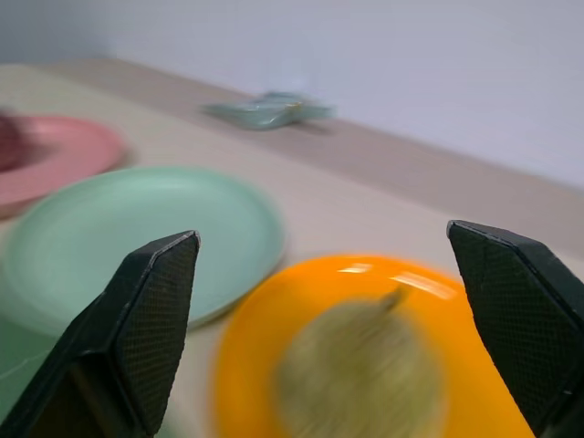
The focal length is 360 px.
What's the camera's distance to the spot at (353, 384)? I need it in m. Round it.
The distance between the lens and the spot at (353, 384) is 0.18 metres.
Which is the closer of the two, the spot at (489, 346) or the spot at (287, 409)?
Checking the spot at (489, 346) against the spot at (287, 409), the one with less depth is the spot at (489, 346).
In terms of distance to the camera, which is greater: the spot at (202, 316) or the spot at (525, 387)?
From the camera's viewpoint, the farther of the spot at (202, 316) and the spot at (525, 387) is the spot at (202, 316).
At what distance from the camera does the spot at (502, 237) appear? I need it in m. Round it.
From the lens, the spot at (502, 237) is about 0.08 metres away.
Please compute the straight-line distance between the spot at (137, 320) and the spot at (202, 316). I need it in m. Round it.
The distance of the spot at (137, 320) from the spot at (202, 316) is about 0.15 metres.
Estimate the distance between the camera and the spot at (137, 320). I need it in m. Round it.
In this image, the depth of the spot at (137, 320) is roughly 0.06 metres.
